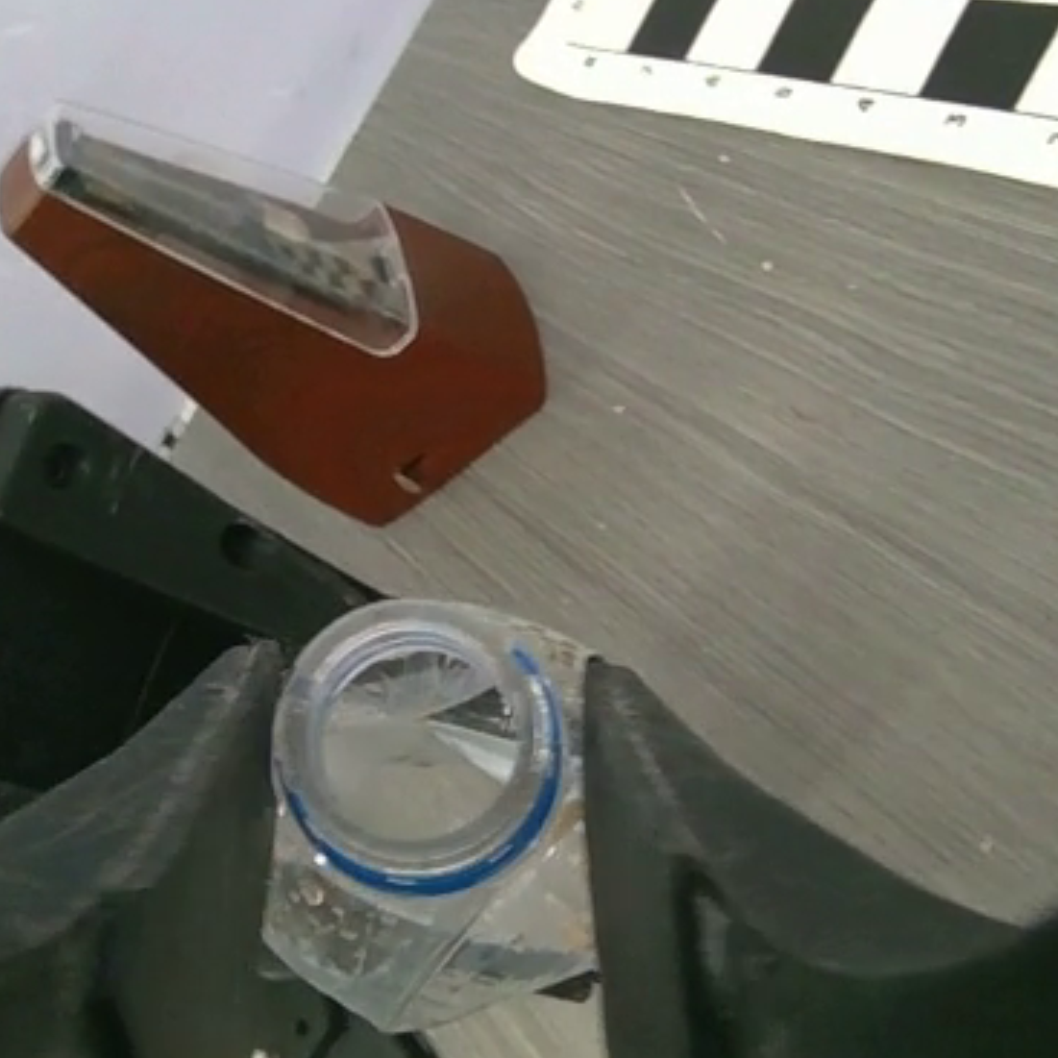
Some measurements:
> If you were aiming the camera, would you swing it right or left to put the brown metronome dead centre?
Left.
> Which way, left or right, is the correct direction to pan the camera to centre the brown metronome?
Left.
